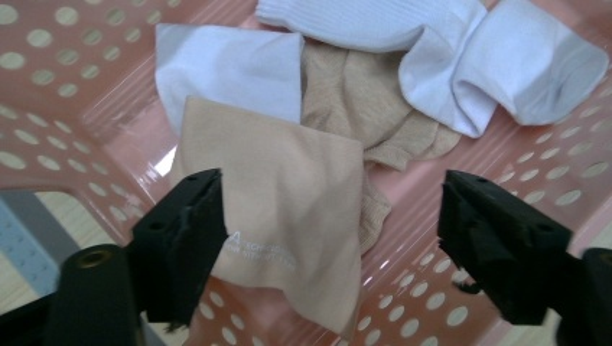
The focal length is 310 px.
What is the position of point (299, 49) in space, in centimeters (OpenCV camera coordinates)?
(-0.3, -6.6, 16.8)

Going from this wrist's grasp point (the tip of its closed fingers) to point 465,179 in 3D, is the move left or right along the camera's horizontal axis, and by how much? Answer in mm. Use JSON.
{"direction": "right", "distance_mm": 34}

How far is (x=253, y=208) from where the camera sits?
0.472 feet

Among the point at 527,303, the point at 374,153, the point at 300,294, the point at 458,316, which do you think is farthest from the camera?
the point at 374,153

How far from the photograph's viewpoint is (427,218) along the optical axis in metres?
0.18

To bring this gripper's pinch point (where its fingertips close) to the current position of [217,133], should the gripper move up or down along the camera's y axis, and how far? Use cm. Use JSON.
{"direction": "up", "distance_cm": 2.5}

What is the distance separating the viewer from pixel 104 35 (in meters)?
0.16

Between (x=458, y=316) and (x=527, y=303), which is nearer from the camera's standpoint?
(x=527, y=303)

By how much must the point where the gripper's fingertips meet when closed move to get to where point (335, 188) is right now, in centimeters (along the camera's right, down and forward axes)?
(0.4, 0.1, 3.1)

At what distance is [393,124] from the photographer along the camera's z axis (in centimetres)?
16.4

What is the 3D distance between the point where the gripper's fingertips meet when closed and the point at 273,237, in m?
0.05

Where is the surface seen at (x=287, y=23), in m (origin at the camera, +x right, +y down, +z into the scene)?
(-0.009, -0.084, 0.175)

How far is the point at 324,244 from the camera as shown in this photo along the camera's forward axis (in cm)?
13.9

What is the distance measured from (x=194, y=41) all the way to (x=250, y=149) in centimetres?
7.7

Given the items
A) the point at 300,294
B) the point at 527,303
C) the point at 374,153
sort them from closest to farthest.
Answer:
the point at 527,303 → the point at 300,294 → the point at 374,153

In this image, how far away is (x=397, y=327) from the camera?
0.13m

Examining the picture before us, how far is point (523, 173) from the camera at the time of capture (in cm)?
15.2

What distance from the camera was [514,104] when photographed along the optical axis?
17.3 centimetres

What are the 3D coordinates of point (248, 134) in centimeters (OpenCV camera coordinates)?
(-2.6, -1.7, 14.5)

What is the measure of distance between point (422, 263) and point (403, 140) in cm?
6.5

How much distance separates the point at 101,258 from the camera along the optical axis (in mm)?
61

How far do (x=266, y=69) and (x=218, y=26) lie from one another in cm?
4.0

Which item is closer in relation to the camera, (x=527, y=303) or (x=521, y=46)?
(x=527, y=303)

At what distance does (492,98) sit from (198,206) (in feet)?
0.56

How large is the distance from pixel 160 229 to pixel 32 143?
0.362ft

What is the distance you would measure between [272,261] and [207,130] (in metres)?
0.07
